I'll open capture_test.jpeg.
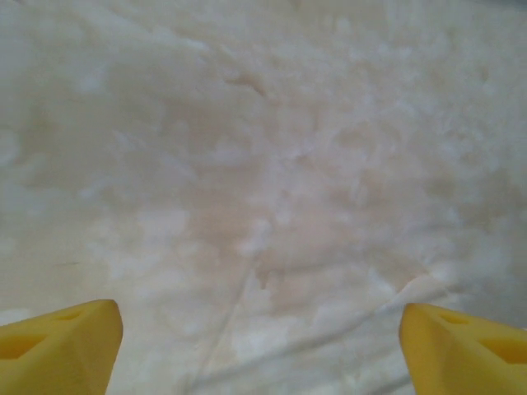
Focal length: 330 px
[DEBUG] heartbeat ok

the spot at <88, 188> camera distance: 17.9 centimetres
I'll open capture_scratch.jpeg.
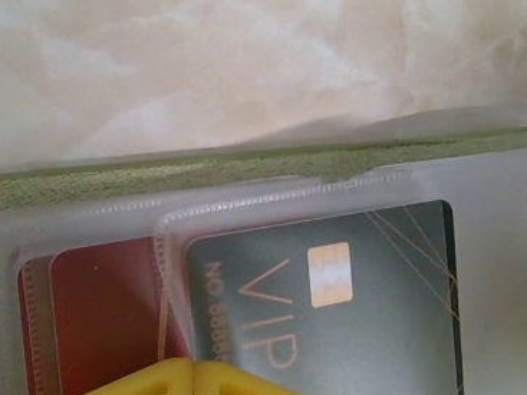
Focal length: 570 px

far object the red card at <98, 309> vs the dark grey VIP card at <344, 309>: The dark grey VIP card
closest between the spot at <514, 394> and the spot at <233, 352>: The spot at <233, 352>
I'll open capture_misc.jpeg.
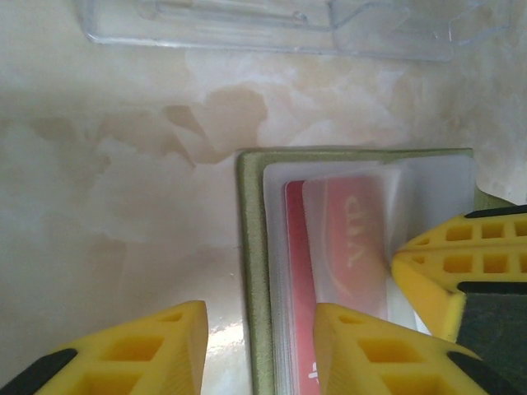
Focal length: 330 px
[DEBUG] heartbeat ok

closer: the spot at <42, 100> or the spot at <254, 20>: The spot at <42, 100>
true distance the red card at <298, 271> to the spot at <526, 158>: 24.1 centimetres
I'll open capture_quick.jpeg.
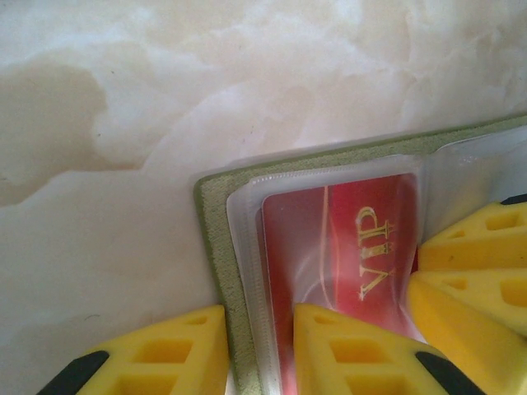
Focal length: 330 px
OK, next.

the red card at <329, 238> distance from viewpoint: 9.9 centimetres
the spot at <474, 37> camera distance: 11.9 centimetres
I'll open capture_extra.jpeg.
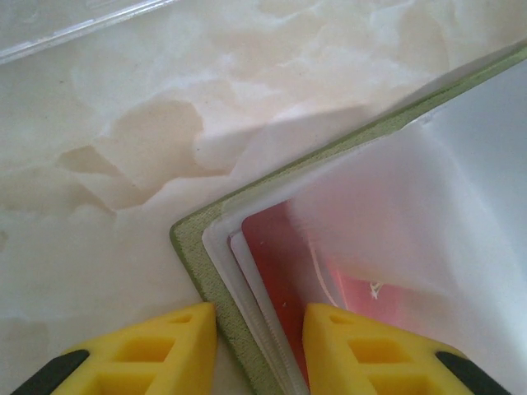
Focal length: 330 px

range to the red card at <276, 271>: 10.0 centimetres
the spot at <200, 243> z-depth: 9.5 centimetres
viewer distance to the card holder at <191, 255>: 9.5 centimetres
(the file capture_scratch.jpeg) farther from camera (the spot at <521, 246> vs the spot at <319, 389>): The spot at <521, 246>
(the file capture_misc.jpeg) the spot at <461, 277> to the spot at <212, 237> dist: 9.1 centimetres
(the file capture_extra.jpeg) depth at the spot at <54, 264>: 8.6 centimetres
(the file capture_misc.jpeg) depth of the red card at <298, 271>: 13.2 centimetres
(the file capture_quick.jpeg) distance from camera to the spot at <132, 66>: 7.5 centimetres
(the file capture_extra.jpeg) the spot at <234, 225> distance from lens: 9.8 centimetres
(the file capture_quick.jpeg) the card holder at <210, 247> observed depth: 8.8 centimetres
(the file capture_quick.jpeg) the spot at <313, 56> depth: 9.4 centimetres
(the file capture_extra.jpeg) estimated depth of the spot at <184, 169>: 9.5 centimetres
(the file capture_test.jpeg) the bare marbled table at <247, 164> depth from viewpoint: 20.9 centimetres
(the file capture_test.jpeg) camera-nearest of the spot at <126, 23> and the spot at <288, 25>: The spot at <126, 23>
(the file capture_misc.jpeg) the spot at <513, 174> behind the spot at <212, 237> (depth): 13.0 centimetres
